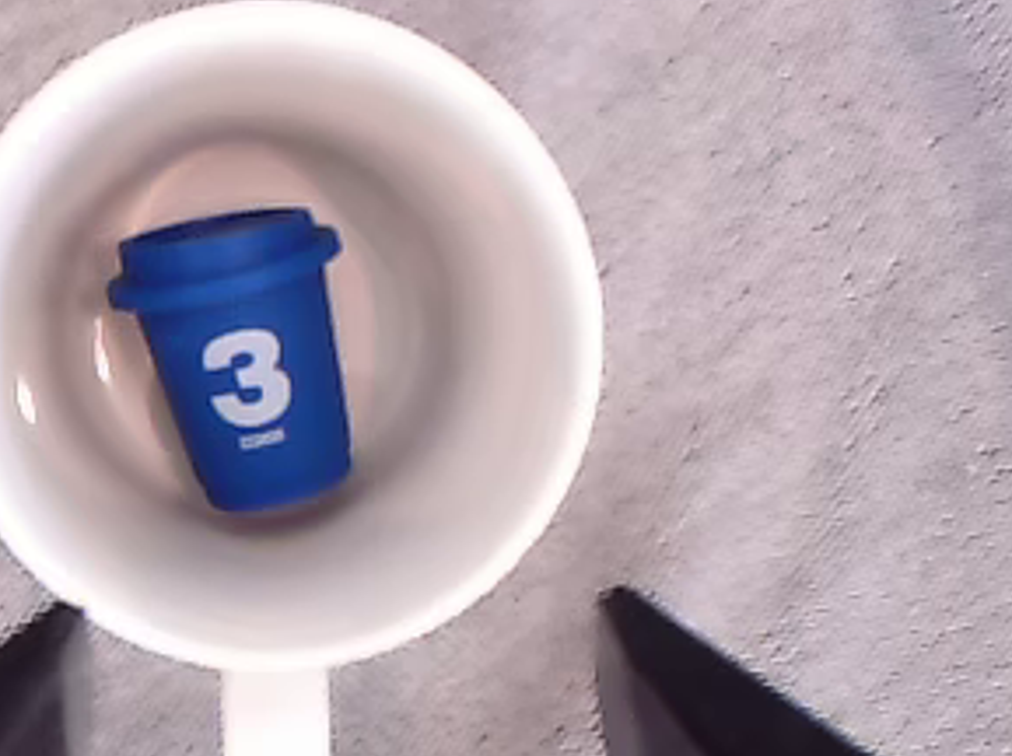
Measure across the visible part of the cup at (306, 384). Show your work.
Physical span ≈ 8.6 cm
Edges: (56, 76), (480, 597)
Apparent span = √((480 - 56)² + (597 - 76)²) = 672 px
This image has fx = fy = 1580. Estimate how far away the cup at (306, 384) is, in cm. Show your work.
Distance = focal length × physical span / apparent span = 1580 × 8.6 / 672 = 20.2 cm
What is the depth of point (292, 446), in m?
0.229
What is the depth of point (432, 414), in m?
0.240
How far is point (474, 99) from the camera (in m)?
0.208
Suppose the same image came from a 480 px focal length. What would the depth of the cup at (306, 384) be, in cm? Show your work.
Distance = focal length × physical span / apparent span = 480 × 8.6 / 672 = 6.1 cm
